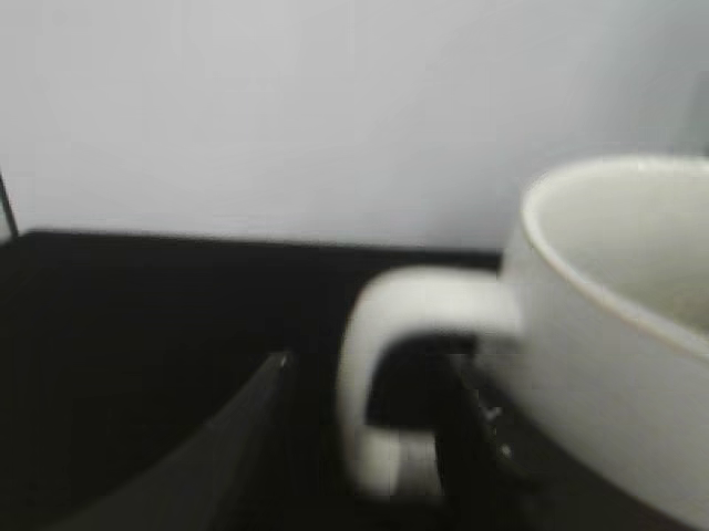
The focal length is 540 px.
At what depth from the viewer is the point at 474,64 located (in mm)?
218

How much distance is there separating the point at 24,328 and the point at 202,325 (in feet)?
0.21

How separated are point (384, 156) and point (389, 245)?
0.149ft

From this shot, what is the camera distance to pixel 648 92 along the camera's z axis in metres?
0.22

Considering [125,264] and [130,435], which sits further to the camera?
[125,264]

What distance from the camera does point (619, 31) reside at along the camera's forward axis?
208 millimetres

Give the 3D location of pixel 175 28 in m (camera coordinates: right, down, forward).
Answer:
(-0.072, -0.088, 0.221)

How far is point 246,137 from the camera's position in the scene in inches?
9.56

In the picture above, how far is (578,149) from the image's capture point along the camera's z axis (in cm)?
23.4

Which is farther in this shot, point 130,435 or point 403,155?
point 403,155

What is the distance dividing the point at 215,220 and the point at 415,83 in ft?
0.38

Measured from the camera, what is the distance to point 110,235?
26.5cm

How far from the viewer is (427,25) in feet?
0.70

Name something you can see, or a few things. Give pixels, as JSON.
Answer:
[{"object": "cup", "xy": [620, 333]}]

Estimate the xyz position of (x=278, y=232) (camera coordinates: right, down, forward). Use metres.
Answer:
(-0.037, -0.007, 0.267)

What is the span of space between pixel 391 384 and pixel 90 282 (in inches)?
5.32

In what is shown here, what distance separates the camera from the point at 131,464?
153mm
